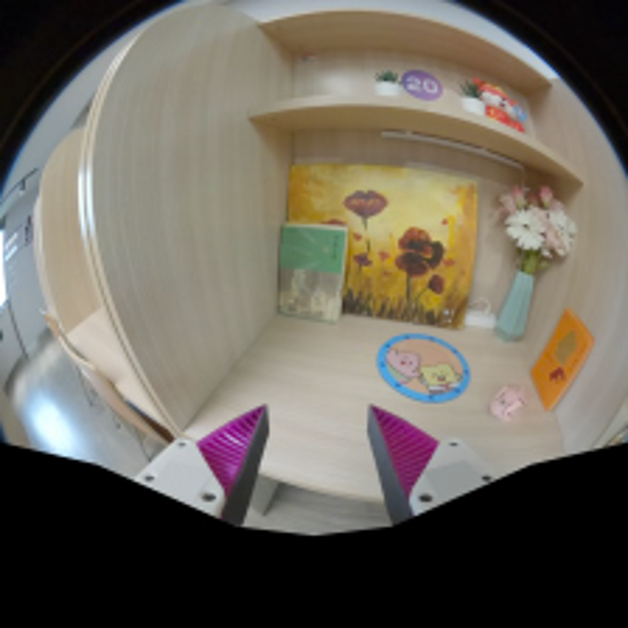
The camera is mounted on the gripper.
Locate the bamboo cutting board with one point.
This image doesn't seem to have a bamboo cutting board in it.
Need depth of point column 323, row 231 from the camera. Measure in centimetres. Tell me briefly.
Point column 323, row 231 is at a depth of 57.2 cm.
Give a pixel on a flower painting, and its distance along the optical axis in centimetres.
column 385, row 242, 57.3 cm
